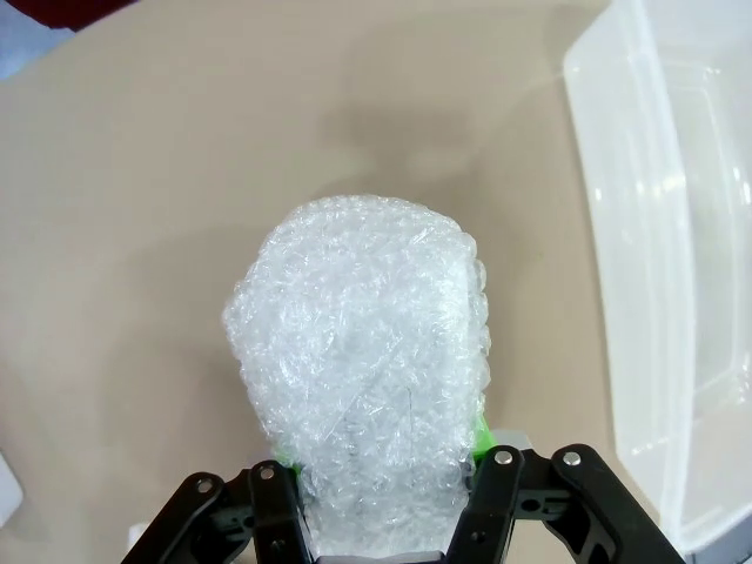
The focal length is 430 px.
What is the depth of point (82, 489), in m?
0.233
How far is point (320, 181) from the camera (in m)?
0.218
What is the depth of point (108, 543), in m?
0.243
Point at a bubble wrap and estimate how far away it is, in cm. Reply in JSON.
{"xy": [356, 316], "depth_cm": 9.8}
